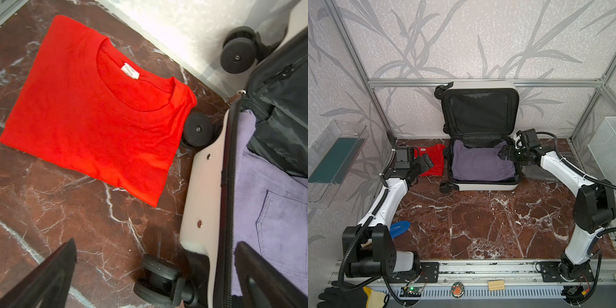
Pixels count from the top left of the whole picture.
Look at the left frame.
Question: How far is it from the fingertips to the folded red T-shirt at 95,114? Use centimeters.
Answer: approximately 21.7cm

